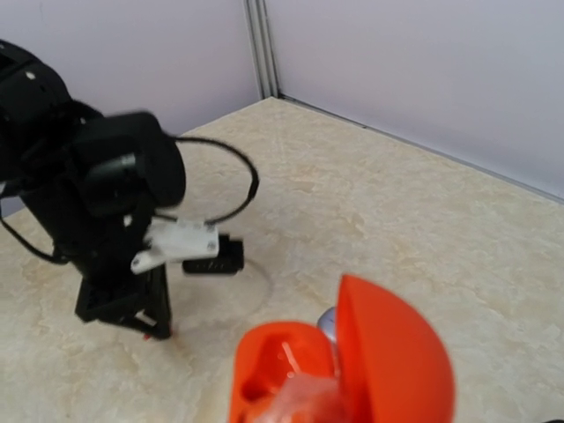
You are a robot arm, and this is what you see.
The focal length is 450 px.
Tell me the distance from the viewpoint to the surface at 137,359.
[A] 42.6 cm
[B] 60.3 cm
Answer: [A] 42.6 cm
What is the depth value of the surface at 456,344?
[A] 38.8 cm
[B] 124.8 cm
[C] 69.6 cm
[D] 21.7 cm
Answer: [A] 38.8 cm
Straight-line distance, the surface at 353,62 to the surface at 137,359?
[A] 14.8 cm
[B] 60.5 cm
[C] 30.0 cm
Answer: [B] 60.5 cm
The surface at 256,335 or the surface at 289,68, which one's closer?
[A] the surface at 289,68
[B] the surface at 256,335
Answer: [B] the surface at 256,335
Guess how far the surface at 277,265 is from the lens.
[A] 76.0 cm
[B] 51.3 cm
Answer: [B] 51.3 cm
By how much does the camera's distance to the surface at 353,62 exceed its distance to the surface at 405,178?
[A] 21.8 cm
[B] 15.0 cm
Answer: [B] 15.0 cm
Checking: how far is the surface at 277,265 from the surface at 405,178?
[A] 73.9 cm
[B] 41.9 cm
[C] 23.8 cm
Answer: [C] 23.8 cm
